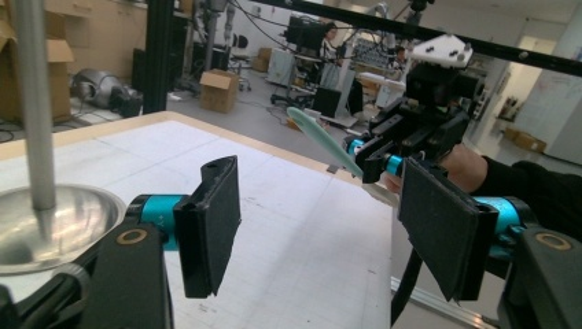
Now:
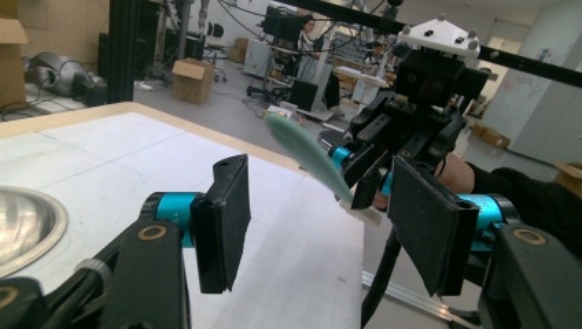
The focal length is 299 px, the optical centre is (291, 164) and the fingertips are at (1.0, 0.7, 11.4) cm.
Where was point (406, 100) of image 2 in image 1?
[417, 103]
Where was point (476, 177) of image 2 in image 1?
[490, 167]
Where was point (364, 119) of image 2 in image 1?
[380, 119]
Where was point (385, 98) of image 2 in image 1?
[400, 102]
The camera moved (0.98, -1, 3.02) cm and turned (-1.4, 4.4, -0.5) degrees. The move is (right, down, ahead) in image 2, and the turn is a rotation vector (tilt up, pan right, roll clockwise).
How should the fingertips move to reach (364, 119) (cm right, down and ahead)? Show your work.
Same point in image 1: (380, 119)
Lens distortion: small
Corrected for the turn = (380, 119) rotated by (1.4, -4.4, 0.5) degrees = (356, 113)
Shift in x = 356 - 364 = -8 px, too small to triangulate
Estimated depth ≈ 22.3 cm
Right of the camera = (x - centre x) · depth / focal length = (364 - 291) · 22.3 / 299 = 5.4 cm
Down from the camera = (y - centre y) · depth / focal length = (119 - 164) · 22.3 / 299 = -3.4 cm
Offset = (right, down, depth) - fingertips = (5.4, -3.4, 22.3) - (1.0, 0.7, 11.4) = (4.4, -4.1, 10.9) cm
If I closed now, would that point be between the fingertips? no
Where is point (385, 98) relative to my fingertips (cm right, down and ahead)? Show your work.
Same point in image 1: (400, 102)
Lens distortion: small
Corrected for the turn = (400, 102) rotated by (1.4, -4.4, 0.5) degrees = (376, 97)
Shift in x = 376 - 385 = -9 px, too small to triangulate
Estimated depth ≈ 23.5 cm
Right of the camera = (x - centre x) · depth / focal length = (385 - 291) · 23.5 / 299 = 7.4 cm
Down from the camera = (y - centre y) · depth / focal length = (98 - 164) · 23.5 / 299 = -5.2 cm
Offset = (right, down, depth) - fingertips = (7.4, -5.2, 23.5) - (1.0, 0.7, 11.4) = (6.4, -5.9, 12.1) cm
If I closed now, would that point be between the fingertips? no
